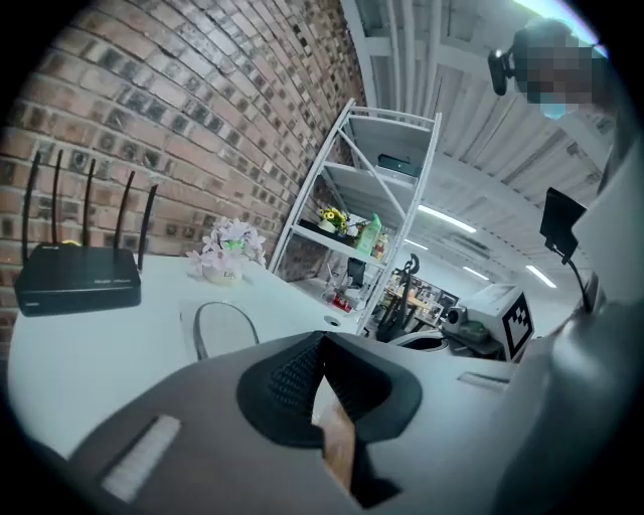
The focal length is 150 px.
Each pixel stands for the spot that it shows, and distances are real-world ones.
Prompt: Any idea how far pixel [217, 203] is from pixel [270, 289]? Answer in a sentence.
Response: The distance from pixel [217, 203] to pixel [270, 289] is 0.372 meters.

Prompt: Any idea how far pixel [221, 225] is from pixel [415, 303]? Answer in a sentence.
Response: The distance from pixel [221, 225] to pixel [415, 303] is 2.890 meters.

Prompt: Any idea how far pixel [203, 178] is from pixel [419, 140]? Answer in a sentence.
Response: The distance from pixel [203, 178] to pixel [419, 140] is 1.137 meters.

